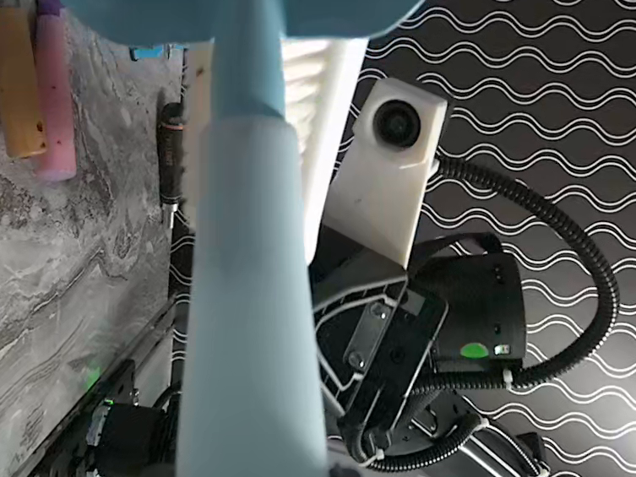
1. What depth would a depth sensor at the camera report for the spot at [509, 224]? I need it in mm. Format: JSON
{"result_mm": 805}
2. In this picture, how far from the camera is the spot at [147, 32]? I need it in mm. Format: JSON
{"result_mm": 104}
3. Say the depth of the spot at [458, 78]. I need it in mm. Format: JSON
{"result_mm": 773}
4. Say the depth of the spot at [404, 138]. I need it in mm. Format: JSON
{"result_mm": 257}
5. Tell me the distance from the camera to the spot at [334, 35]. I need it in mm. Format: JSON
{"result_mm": 111}
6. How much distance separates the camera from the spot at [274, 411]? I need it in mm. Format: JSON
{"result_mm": 83}
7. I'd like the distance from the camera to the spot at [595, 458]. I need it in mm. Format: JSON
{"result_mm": 847}
